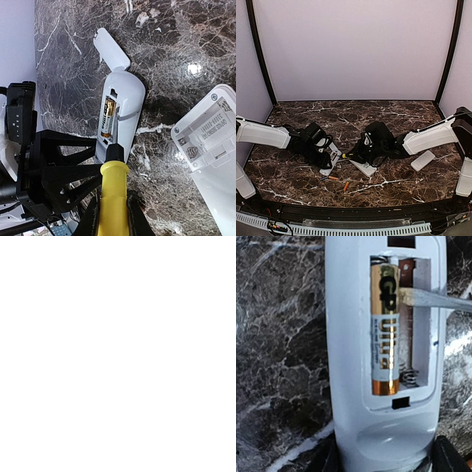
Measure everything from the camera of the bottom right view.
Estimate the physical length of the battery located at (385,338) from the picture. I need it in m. roughly 0.042m
